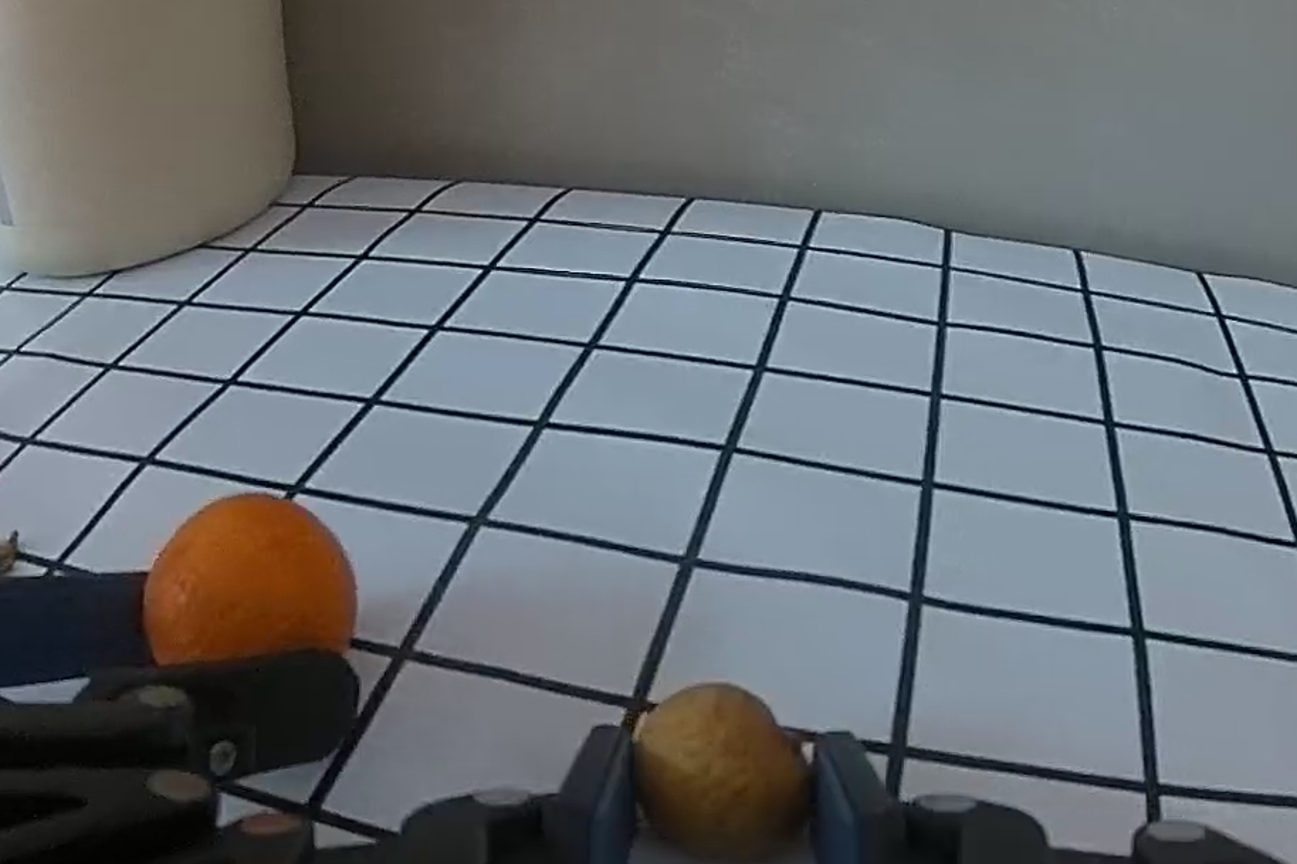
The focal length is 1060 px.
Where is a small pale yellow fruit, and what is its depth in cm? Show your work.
Pixel: (721, 772)
Edge pixels: (722, 684), (722, 857)
Size in the image = 857 - 684 = 173 px
Real size ~ 2.4 cm
Depth = focal length * real size / size in the image = 1060 * 2.4 / 173 = 14.7 cm
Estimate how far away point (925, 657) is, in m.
0.20
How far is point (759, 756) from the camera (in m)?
0.14
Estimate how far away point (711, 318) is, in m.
0.30
